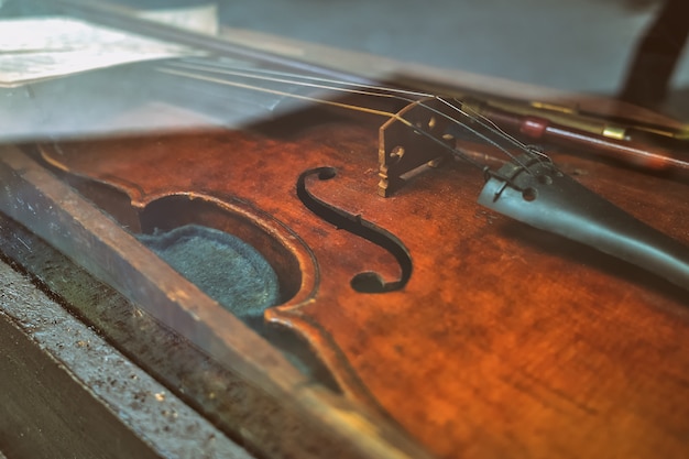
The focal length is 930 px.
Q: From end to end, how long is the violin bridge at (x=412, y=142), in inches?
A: 1.7 inches
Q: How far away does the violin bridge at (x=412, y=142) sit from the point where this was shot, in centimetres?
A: 35.9 centimetres
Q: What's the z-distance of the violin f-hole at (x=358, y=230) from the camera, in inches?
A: 13.6 inches
